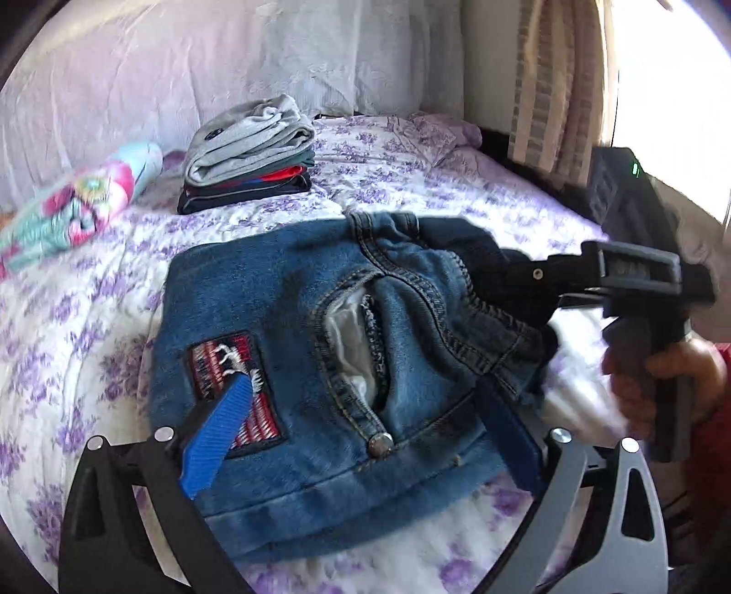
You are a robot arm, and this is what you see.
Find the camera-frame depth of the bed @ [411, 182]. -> 58.4 cm.
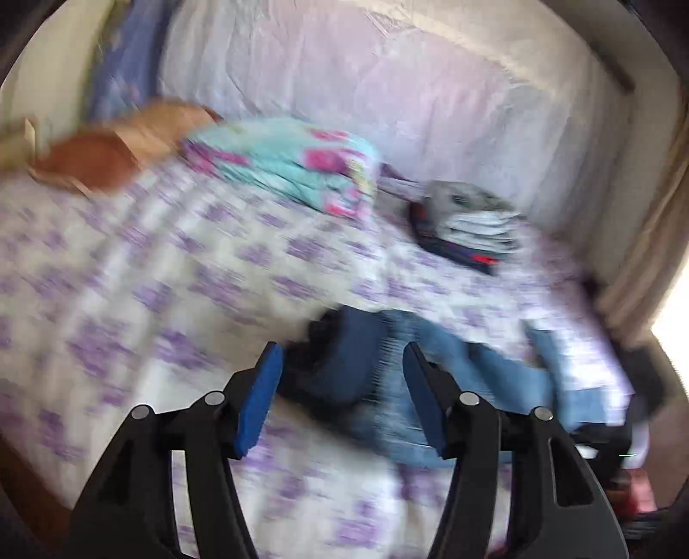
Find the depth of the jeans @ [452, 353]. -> 26.1 cm.
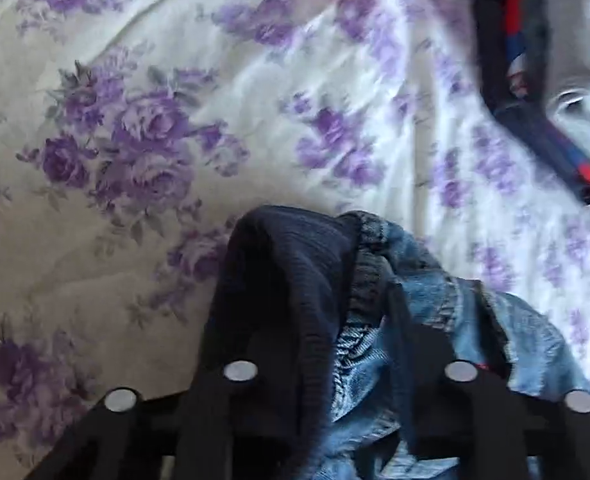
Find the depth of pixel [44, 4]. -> 11.9 cm.
